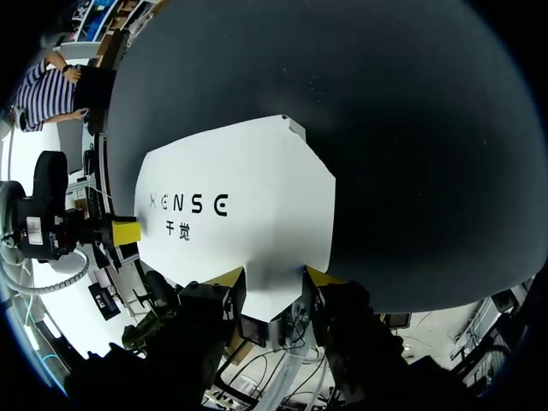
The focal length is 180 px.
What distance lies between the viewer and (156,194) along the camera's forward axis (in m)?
0.17

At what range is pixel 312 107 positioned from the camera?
0.13 meters

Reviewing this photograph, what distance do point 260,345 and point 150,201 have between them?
115.0 centimetres

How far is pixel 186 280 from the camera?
151 millimetres

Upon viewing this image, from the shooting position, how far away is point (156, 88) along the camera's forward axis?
21.9 cm

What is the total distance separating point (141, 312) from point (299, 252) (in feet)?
10.63

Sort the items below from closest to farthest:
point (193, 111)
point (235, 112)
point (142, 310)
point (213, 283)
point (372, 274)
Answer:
point (213, 283) → point (372, 274) → point (235, 112) → point (193, 111) → point (142, 310)

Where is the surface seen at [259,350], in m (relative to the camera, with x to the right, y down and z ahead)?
(-0.160, 1.336, 1.269)

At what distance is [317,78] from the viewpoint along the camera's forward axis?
4.80 inches

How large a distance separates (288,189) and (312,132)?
0.06m

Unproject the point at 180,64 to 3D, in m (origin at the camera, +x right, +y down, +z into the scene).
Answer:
(-0.149, -0.219, 0.184)

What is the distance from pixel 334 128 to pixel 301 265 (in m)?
0.11

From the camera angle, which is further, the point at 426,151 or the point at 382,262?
the point at 382,262

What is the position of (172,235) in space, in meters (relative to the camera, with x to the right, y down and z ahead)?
(-0.104, 0.029, 0.158)

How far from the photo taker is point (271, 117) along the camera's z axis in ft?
0.37

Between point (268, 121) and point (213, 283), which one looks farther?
point (268, 121)

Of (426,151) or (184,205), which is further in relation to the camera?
(184,205)

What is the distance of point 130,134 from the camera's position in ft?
0.94

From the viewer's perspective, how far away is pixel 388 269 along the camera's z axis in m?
0.13

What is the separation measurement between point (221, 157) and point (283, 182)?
54mm

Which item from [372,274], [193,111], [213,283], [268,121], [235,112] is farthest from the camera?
[193,111]

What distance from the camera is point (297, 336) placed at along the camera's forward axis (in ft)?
2.82

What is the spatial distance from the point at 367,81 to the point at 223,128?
123mm
